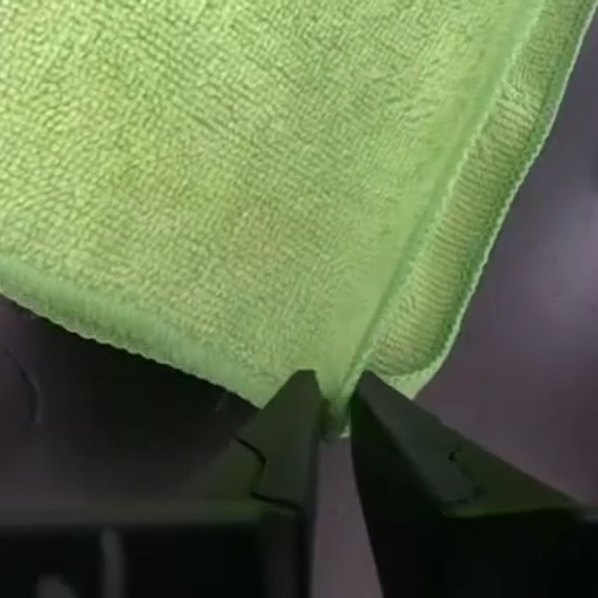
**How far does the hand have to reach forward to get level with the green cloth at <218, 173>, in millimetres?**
18 mm.

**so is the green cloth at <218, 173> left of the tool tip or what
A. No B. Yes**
B. Yes

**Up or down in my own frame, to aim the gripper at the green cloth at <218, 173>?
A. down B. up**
B. up

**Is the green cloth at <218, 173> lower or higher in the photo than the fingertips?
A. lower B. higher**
B. higher

